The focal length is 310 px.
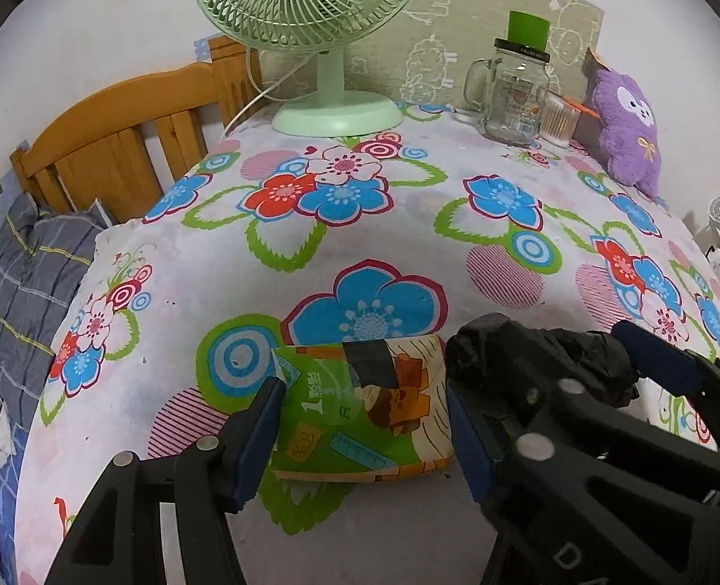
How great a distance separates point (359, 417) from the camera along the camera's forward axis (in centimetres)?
10.0

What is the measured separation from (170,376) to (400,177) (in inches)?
8.96

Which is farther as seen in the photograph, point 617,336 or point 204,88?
point 204,88

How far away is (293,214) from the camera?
216 millimetres

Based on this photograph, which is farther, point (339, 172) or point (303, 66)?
point (303, 66)

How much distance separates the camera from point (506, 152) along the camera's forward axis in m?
0.308

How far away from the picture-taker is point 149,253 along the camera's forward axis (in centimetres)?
19.2

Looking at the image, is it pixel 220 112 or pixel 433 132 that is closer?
pixel 433 132

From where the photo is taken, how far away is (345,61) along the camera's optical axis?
0.384 meters

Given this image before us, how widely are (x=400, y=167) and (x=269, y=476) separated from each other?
10.18 inches

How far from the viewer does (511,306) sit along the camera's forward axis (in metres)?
0.162

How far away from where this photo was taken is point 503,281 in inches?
6.87

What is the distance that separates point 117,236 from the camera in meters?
0.371

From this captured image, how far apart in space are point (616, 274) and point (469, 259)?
13.6 centimetres

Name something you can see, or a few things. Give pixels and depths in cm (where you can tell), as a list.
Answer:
- bag (590,357): 10.5 cm
- wooden headboard (110,147)
- flowered tablecloth (360,237): 19.9 cm

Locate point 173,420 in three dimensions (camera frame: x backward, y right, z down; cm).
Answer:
(-11.8, -9.0, 6.0)

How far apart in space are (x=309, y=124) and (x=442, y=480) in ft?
1.169

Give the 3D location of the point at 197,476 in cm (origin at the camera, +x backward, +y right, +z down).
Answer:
(-5.7, -4.0, 4.5)
